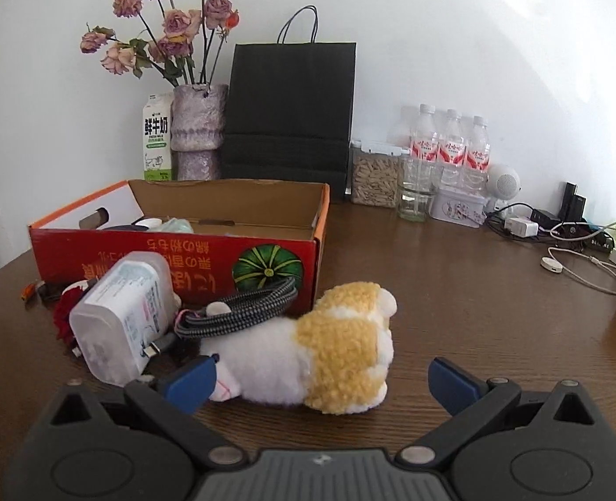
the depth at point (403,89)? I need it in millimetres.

Close to 648 millimetres.

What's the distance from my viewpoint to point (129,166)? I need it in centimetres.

I'd estimate 82.2 centimetres.

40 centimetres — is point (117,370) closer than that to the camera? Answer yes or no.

yes

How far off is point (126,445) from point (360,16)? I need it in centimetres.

Roughly 80.5 centimetres.

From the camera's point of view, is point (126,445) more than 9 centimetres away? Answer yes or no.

no

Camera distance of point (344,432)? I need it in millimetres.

Point (344,432) sits about 172 millimetres away.

